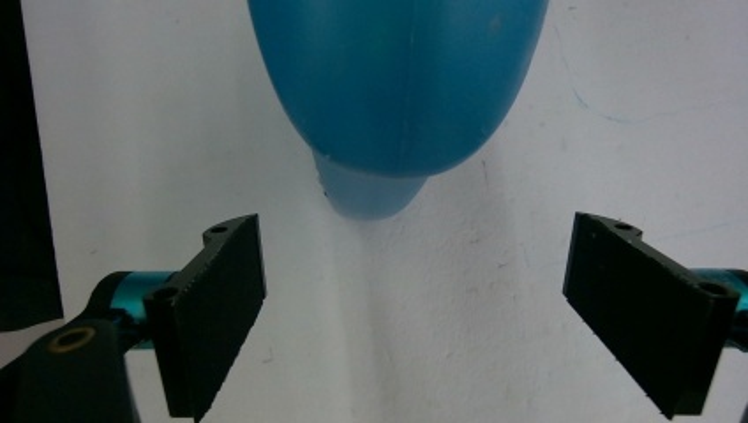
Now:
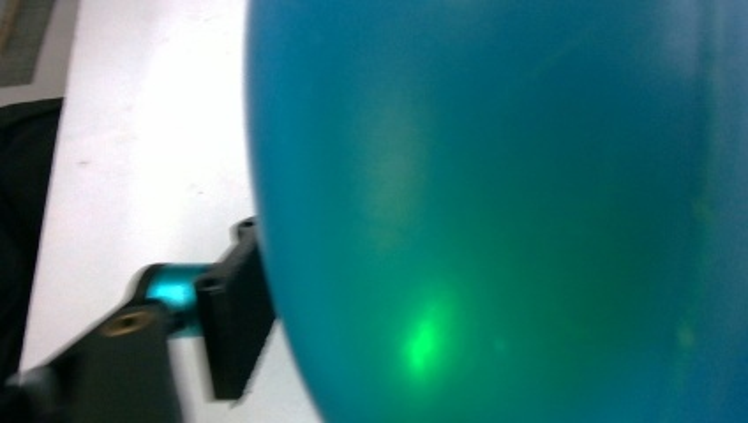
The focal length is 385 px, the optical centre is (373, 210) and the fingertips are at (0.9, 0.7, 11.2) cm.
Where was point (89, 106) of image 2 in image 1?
out of view
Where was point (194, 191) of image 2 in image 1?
[171, 20]
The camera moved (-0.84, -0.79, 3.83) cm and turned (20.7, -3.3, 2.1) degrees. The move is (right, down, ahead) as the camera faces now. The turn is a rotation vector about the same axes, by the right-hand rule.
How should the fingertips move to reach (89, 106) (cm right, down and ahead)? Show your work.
Same point in image 1: out of view, so can't triangulate
Depth by eye ≈ 23.4 cm
Right of the camera ≈ -17.5 cm
Down from the camera ≈ -6.4 cm
From the fingertips = (right, down, depth) - fingertips = (-17.5, -6.4, 23.4) - (0.9, 0.7, 11.2) = (-18.4, -7.1, 12.2) cm
Is that point where the fingertips would close? no
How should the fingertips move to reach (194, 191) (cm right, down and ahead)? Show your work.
Same point in image 1: (171, 20)
Lens distortion: small, but there's too little parallax to triangulate reliably
Depth by eye ≈ 20.7 cm
Right of the camera = (x - centre x) * depth / focal length = (194 - 373) * 20.7 / 385 = -9.6 cm
Down from the camera = (y - centre y) * depth / focal length = (191 - 210) * 20.7 / 385 = -1.0 cm
From the fingertips = (right, down, depth) - fingertips = (-9.6, -1.0, 20.7) - (0.9, 0.7, 11.2) = (-10.5, -1.7, 9.5) cm
Is that point where the fingertips would close? no
